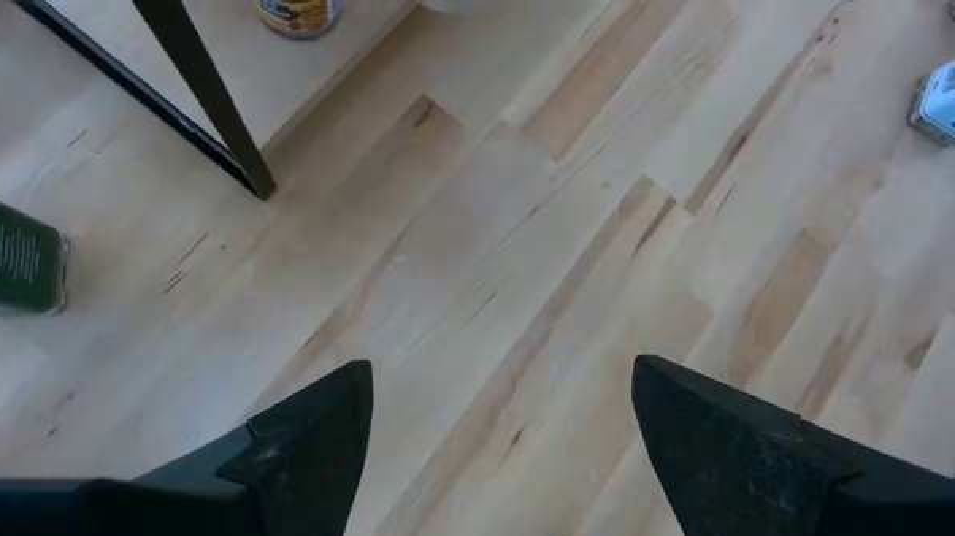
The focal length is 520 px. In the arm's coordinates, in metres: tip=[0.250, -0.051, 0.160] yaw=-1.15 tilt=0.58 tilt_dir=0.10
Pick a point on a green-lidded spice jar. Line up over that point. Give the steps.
Green-lidded spice jar: pixel (0, 248)
Spot straight below the gripper: (406, 389)
Gap right in the image: about -0.171 m
Gap up in the image: about 0.056 m
Image right, in the arm's axes = (cos(yaw), sin(yaw)) = (cos(-1.15), sin(-1.15)) = (0.408, -0.913)
Image up, in the arm's axes = (-sin(yaw), cos(yaw)) = (0.913, 0.408)
Move = gap right * image right + gap up * image up = -0.171 * (0.408, -0.913) + 0.056 * (0.913, 0.408) = (-0.019, 0.179) m
New position = tip + move = (0.250, -0.051) + (-0.019, 0.179) = (0.231, 0.128) m
Length of the move = sqrt((-0.019)^2 + 0.179^2) = 0.180 m
Lined up before the move (within 0.02 m)? 0.180 >= 0.02, so no
